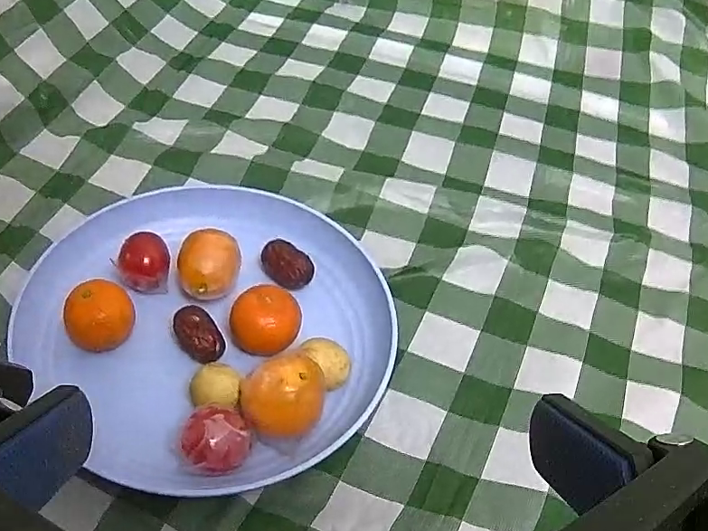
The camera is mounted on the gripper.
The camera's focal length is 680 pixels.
Operator: If the red tomato @ (x=144, y=261) were pushed to the right in the image, would it end up nearer the photo's centre? Answer in JSON.
Robot: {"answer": "yes"}
Operator: Tapping the red tomato @ (x=144, y=261) on its right edge sends it which way, away from the centre or toward the centre of the image? Answer in JSON.
Robot: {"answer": "away from the centre"}
Operator: Which side edge of the image, left or right, would the orange fruit @ (x=99, y=315) reach first if pushed sideways along the shortest route out? Answer in JSON.
Robot: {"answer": "left"}
